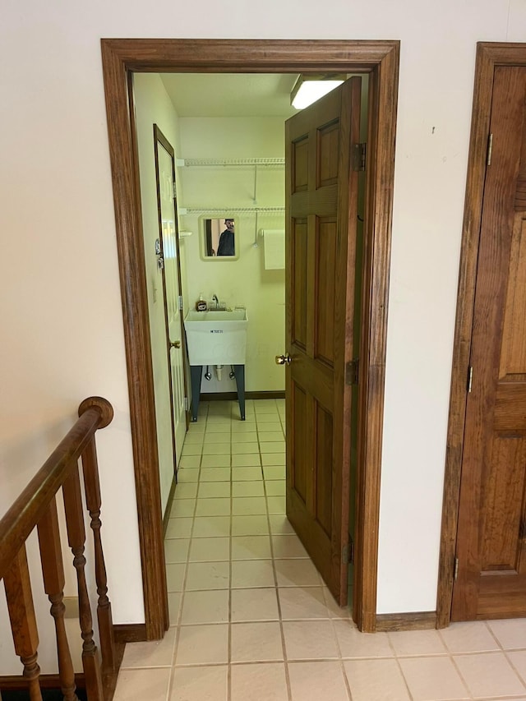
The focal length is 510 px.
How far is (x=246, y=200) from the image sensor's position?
4.42 m

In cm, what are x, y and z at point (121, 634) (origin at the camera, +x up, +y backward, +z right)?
(-109, -196, -54)

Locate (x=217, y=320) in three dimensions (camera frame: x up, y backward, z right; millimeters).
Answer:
(247, -4258, -381)

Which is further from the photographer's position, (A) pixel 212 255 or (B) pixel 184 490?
(A) pixel 212 255

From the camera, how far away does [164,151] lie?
3189 mm

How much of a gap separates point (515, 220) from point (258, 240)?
9.74 feet

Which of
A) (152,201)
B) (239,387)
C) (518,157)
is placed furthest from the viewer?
(239,387)

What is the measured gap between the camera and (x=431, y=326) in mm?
1805

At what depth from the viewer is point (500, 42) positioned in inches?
62.5

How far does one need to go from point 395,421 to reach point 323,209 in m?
0.88

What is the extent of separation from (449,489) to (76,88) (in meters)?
1.87

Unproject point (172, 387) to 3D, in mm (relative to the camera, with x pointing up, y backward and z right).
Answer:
(-233, -3217, -573)

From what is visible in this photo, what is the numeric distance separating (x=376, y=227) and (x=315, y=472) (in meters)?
1.19

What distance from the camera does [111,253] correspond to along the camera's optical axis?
167 cm

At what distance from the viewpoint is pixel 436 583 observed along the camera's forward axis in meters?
2.01

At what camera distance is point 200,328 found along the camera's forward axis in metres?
4.09

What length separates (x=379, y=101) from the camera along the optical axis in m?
1.61

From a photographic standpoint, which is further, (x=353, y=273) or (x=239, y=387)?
(x=239, y=387)

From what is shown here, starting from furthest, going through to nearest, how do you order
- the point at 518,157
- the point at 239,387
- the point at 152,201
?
the point at 239,387, the point at 152,201, the point at 518,157

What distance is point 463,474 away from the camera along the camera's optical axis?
1.92m

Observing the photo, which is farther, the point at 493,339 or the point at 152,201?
the point at 152,201

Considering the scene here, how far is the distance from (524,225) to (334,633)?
1.68 m

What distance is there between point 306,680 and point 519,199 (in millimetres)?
1821
